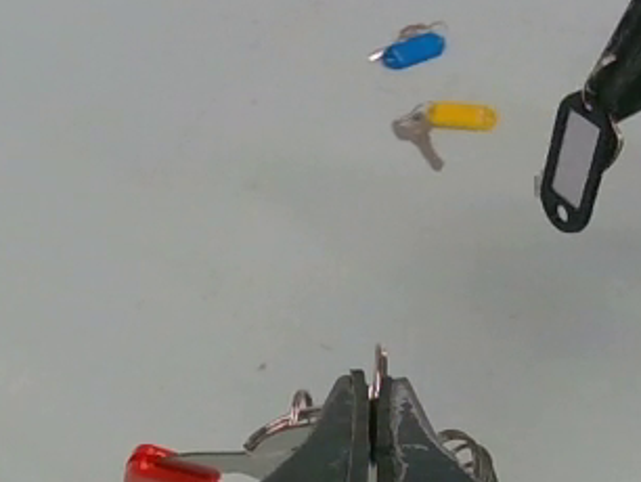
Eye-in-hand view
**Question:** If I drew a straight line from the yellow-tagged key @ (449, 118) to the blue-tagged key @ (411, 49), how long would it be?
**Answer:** The straight-line distance between the yellow-tagged key @ (449, 118) and the blue-tagged key @ (411, 49) is 0.076 m.

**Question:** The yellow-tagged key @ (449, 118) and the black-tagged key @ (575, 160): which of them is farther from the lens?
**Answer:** Of the yellow-tagged key @ (449, 118) and the black-tagged key @ (575, 160), the more remote from the camera is the yellow-tagged key.

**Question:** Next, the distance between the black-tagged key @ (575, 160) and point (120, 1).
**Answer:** The estimated distance from point (120, 1) to the black-tagged key @ (575, 160) is 0.513 m.

